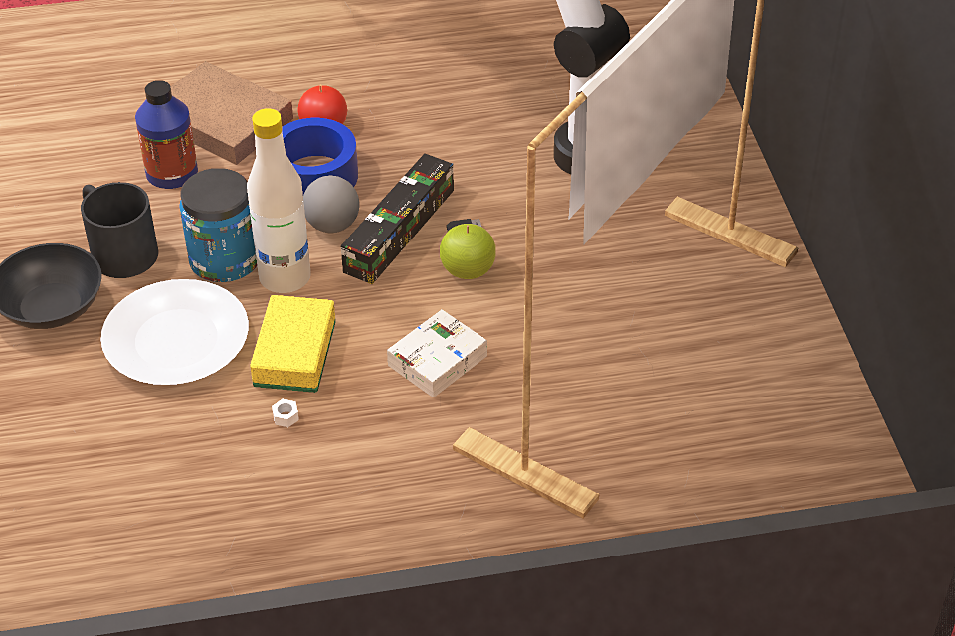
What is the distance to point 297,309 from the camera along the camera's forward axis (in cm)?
193.2

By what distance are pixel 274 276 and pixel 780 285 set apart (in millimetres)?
574

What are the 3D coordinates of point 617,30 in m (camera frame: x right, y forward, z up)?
(0.160, 2.017, 0.330)

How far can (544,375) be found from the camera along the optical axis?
190.8cm

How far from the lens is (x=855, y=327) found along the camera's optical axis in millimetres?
1912

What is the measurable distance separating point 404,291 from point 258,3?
0.597 meters

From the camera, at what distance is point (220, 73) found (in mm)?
2235

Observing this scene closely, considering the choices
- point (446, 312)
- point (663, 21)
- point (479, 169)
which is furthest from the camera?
point (479, 169)

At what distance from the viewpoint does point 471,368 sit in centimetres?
191.3

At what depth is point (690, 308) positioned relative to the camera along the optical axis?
197.7 cm

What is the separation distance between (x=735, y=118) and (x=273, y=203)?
0.640m

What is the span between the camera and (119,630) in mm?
1547

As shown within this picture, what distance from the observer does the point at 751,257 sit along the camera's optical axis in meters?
2.034

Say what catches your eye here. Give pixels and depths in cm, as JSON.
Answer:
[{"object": "plate", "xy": [174, 331], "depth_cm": 195.1}, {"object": "box", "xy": [397, 219], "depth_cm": 201.9}]

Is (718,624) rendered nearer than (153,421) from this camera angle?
Yes

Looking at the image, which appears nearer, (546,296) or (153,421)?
(153,421)

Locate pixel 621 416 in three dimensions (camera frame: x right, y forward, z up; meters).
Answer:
(0.152, 1.865, -0.105)

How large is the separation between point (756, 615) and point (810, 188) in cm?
53.3
